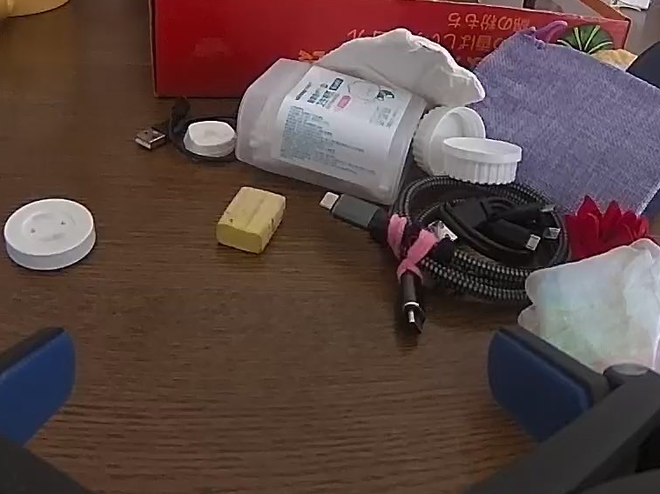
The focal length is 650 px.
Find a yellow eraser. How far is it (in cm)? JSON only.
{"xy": [250, 218], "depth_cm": 28.2}
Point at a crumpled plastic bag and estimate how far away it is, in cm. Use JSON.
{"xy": [609, 301], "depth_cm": 18.8}
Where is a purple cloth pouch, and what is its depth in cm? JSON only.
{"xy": [592, 123], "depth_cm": 30.9}
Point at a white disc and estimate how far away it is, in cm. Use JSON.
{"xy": [50, 234], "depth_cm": 26.6}
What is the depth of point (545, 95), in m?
0.338
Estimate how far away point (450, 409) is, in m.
0.215
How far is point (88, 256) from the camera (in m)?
0.271
